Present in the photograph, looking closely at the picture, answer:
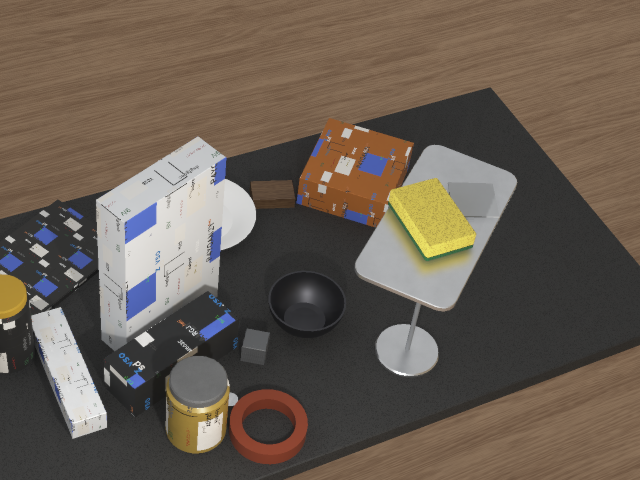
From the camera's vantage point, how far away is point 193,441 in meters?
1.729

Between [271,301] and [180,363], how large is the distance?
24.4 cm

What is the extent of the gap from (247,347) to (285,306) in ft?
0.395

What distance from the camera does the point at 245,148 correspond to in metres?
3.416

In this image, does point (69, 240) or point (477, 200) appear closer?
point (477, 200)

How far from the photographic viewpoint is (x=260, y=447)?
68.77 inches

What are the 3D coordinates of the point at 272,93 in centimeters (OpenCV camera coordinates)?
(-13.4, -41.4, 357.7)

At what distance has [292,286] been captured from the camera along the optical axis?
76.56 inches

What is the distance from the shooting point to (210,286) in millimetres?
1912

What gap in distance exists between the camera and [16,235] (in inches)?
77.91

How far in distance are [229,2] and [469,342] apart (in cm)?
214.8

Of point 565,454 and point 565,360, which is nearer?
point 565,360

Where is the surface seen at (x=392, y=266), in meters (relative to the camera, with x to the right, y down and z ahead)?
(0.094, 0.034, 1.638)

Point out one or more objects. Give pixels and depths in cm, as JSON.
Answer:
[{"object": "box", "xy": [68, 373], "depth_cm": 178.0}, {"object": "book", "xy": [51, 255], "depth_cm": 195.9}]

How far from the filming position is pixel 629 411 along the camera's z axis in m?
2.956

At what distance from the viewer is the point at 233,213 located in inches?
81.21

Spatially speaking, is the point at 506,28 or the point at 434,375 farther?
the point at 506,28

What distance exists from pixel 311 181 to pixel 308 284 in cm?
19.3
